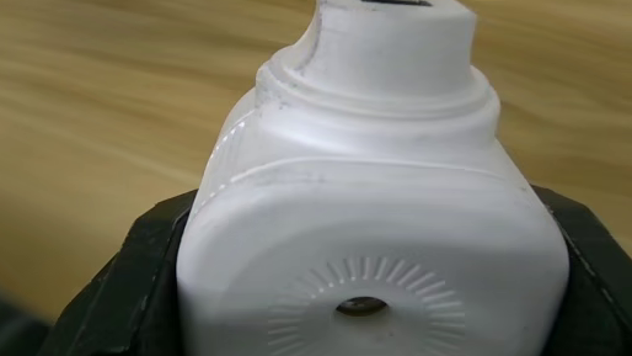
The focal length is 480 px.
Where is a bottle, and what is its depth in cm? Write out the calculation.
Position in the image: (371, 266)
Edge pixels: (182, 238), (496, 129)
Span in pixels = sqrt((496 - 182)^2 + (238 - 129)^2) = 332 px
Real span: about 4.7 cm
Depth = focal length * real span / span in pixels = 480 * 4.7 / 332 = 6.8 cm
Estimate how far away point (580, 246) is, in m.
0.069
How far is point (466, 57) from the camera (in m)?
0.066
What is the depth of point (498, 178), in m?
0.065
